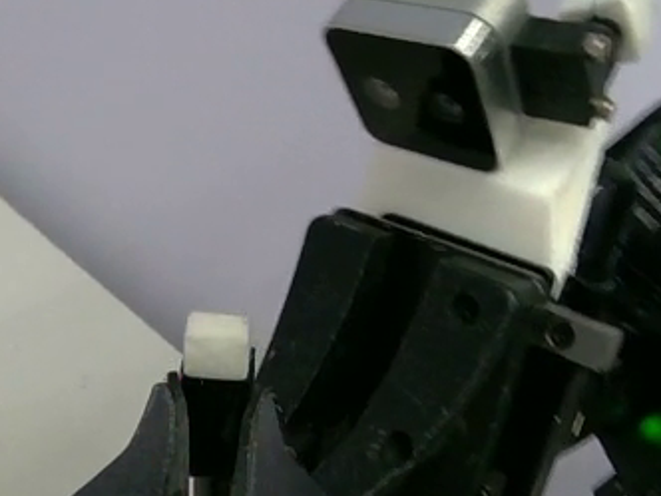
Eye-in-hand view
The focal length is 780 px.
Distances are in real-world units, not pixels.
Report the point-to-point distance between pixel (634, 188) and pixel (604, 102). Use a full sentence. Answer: The vector from pixel (634, 188) to pixel (604, 102) has a length of 6.4 centimetres.
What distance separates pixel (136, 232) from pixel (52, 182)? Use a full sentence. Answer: distance from pixel (136, 232) to pixel (52, 182) is roughly 10.8 centimetres
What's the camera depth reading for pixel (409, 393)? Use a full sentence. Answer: The distance between the lens and pixel (409, 393) is 17.3 centimetres.
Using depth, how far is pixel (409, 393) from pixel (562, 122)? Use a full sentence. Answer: distance from pixel (409, 393) to pixel (562, 122) is roughly 7.0 centimetres
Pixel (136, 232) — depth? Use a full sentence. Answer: Judging by eye, pixel (136, 232) is 79.9 centimetres from the camera.
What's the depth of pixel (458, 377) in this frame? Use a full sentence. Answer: From the lens, pixel (458, 377) is about 17.0 centimetres away.
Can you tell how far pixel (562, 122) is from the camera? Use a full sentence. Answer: Looking through the camera, pixel (562, 122) is about 18.3 centimetres away.
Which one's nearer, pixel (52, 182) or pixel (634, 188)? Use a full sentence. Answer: Looking at pixel (52, 182) and pixel (634, 188), the camera sits closer to pixel (634, 188).
